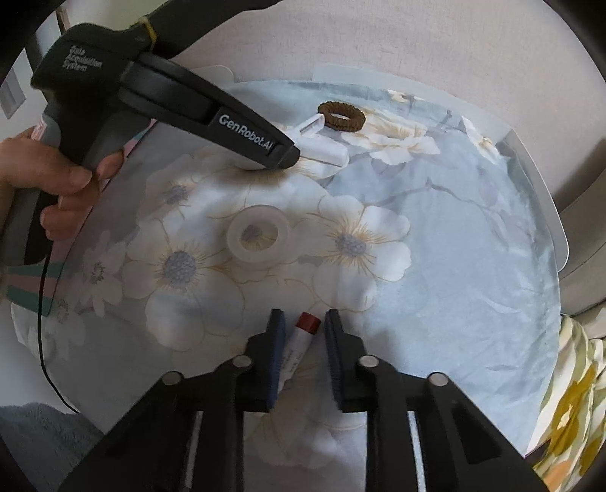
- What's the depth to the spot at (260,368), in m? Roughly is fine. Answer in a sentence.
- The spot at (260,368) appears at a camera distance of 0.08 m.
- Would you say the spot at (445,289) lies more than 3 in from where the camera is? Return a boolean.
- true
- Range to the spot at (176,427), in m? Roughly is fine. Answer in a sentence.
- Relative to the camera, the spot at (176,427) sits at a depth of 0.05 m.
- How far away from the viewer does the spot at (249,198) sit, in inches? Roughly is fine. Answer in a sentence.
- The range from the camera to the spot at (249,198) is 6 in.
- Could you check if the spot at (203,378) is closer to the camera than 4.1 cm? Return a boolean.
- false
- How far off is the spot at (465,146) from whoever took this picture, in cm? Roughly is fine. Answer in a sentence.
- The spot at (465,146) is at a depth of 20 cm.
